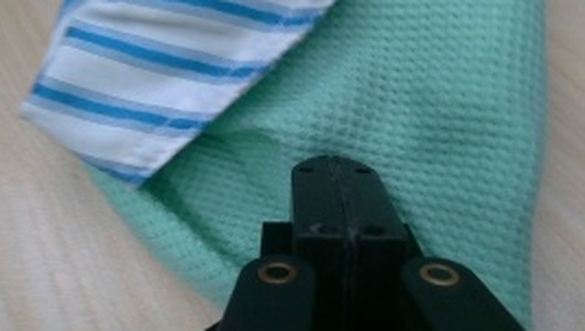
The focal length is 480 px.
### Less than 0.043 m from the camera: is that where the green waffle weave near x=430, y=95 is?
nope

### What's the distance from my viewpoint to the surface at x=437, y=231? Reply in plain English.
Roughly 0.092 m.

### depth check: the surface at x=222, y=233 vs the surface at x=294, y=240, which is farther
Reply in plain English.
The surface at x=222, y=233 is farther.

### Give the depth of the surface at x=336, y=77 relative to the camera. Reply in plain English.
The depth is 0.103 m.

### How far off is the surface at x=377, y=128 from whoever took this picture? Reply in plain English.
That's 0.100 m.

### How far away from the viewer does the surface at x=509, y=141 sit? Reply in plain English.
The depth is 0.093 m.

